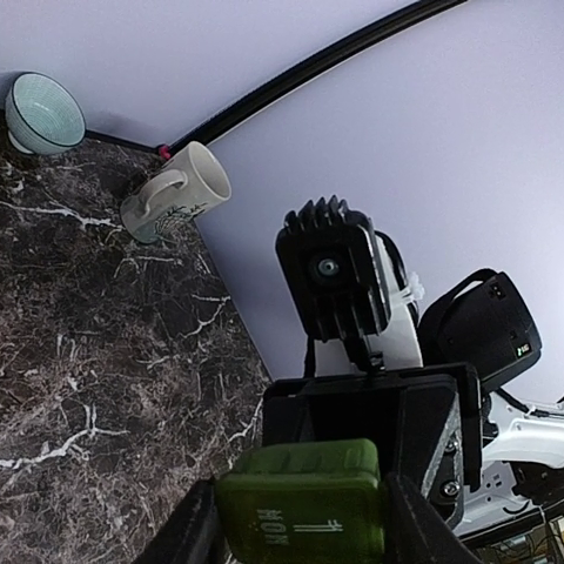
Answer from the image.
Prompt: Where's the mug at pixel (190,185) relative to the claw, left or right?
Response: Horizontally, the mug at pixel (190,185) is offset from the gripper to the left.

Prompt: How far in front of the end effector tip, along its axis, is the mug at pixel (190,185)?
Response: In the pointing direction, the distance still to close between the jaws and the mug at pixel (190,185) is 42 cm.

